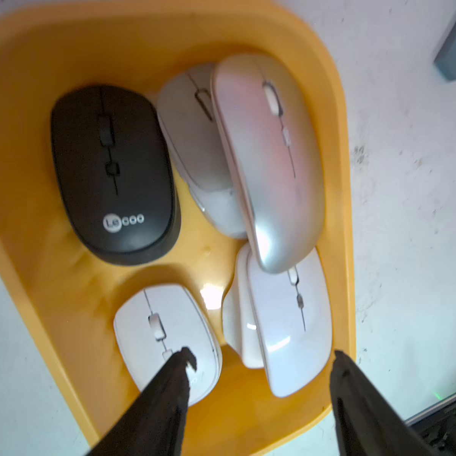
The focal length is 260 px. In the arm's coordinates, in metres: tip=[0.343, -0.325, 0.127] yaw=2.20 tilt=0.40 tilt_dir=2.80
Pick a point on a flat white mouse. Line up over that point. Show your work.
Flat white mouse: at (287, 331)
Going straight down, the gripper lands at: (211, 259)
Error right in the image ≈ 0.039 m
Error up in the image ≈ -0.031 m
Image right, in the arm's axes = (cos(yaw), sin(yaw)) = (cos(2.20), sin(2.20)) = (-0.589, 0.808)
Image up, in the arm's axes = (-sin(yaw), cos(yaw)) = (-0.808, -0.589)
Move = error right × image right + error up × image up = 0.039 × (-0.589, 0.808) + (-0.031) × (-0.808, -0.589) = (0.002, 0.050) m
Goal = tip + move = (0.343, -0.325) + (0.002, 0.050) = (0.345, -0.275) m
Length of the move = √(0.002² + 0.050²) = 0.050 m
Already lined up (within 0.02 m)? 0.050 ≥ 0.02, so no
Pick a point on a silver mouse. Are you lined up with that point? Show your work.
Silver mouse: at (272, 158)
Going straight down, the gripper lands at: (211, 259)
Error right in the image ≈ 0.023 m
Error up in the image ≈ 0.071 m
Image right, in the arm's axes = (cos(yaw), sin(yaw)) = (cos(2.20), sin(2.20)) = (-0.589, 0.808)
Image up, in the arm's axes = (-sin(yaw), cos(yaw)) = (-0.808, -0.589)
Move = error right × image right + error up × image up = 0.023 × (-0.589, 0.808) + 0.071 × (-0.808, -0.589) = (-0.071, -0.023) m
Goal = tip + move = (0.343, -0.325) + (-0.071, -0.023) = (0.272, -0.348) m
Length of the move = √((-0.071)² + (-0.023)²) = 0.075 m
Lined up (within 0.02 m)? 0.075 ≥ 0.02, so no
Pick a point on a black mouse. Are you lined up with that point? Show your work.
Black mouse: at (114, 173)
Going straight down, the gripper lands at: (211, 259)
Error right in the image ≈ -0.054 m
Error up in the image ≈ 0.064 m
Image right, in the arm's axes = (cos(yaw), sin(yaw)) = (cos(2.20), sin(2.20)) = (-0.589, 0.808)
Image up, in the arm's axes = (-sin(yaw), cos(yaw)) = (-0.808, -0.589)
Move = error right × image right + error up × image up = -0.054 × (-0.589, 0.808) + 0.064 × (-0.808, -0.589) = (-0.020, -0.081) m
Goal = tip + move = (0.343, -0.325) + (-0.020, -0.081) = (0.323, -0.406) m
Length of the move = √((-0.020)² + (-0.081)²) = 0.083 m
Lined up (within 0.02 m)? 0.083 ≥ 0.02, so no
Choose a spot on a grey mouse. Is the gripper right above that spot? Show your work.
Grey mouse: at (193, 146)
Going straight down, the gripper lands at: (211, 259)
Error right in the image ≈ -0.012 m
Error up in the image ≈ 0.078 m
Image right, in the arm's axes = (cos(yaw), sin(yaw)) = (cos(2.20), sin(2.20)) = (-0.589, 0.808)
Image up, in the arm's axes = (-sin(yaw), cos(yaw)) = (-0.808, -0.589)
Move = error right × image right + error up × image up = -0.012 × (-0.589, 0.808) + 0.078 × (-0.808, -0.589) = (-0.056, -0.056) m
Goal = tip + move = (0.343, -0.325) + (-0.056, -0.056) = (0.287, -0.381) m
Length of the move = √((-0.056)² + (-0.056)²) = 0.079 m
Lined up (within 0.02 m)? 0.079 ≥ 0.02, so no
